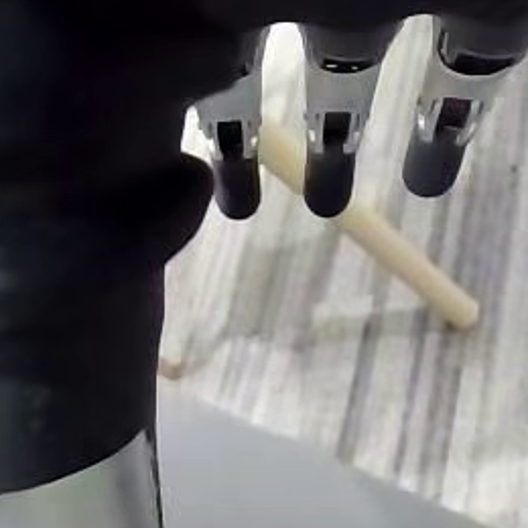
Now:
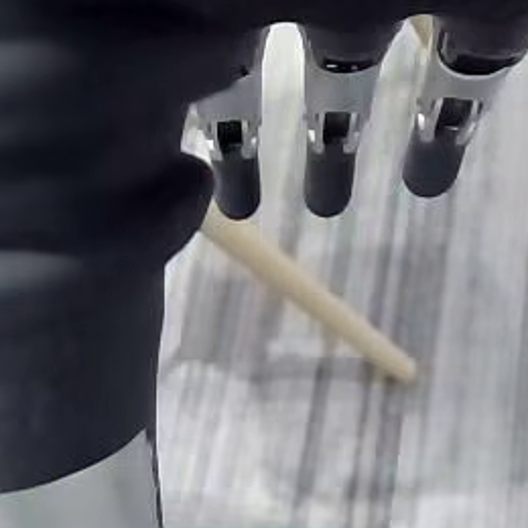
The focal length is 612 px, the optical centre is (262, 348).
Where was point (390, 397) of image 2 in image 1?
[448, 348]
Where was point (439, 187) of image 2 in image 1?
on the gripper
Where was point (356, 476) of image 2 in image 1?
[404, 444]
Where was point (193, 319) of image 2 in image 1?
[242, 294]
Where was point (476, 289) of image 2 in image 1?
out of view
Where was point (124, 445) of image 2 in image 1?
on the gripper
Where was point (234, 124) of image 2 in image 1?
on the gripper
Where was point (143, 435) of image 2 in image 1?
on the gripper
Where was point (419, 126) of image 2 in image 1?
on the gripper
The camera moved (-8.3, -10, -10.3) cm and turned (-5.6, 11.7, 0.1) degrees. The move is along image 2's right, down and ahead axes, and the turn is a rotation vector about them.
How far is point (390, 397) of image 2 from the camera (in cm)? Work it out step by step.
Match in image 1: (448, 348)
Lens distortion: small
With the camera's turn undone = (448, 348) rotated by (5.6, -11.7, -0.1) degrees = (318, 289)
Shift in y = 289 − 397 = -108 px
Pixels from centre = 289 − 348 = -59 px
Depth = (focal length × move down − pixels from centre × move ahead) ÷ shift = (612 × (-10) − (-59) × (-10.3)) ÷ (-108) = (-6120 − 607.7) ÷ (-108) = -6727.7 ÷ (-108) = 62.3 cm
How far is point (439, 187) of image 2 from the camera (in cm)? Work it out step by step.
Match in image 1: it moves with the camera, so can't triangulate
Depth by eye ≈ 17.7 cm
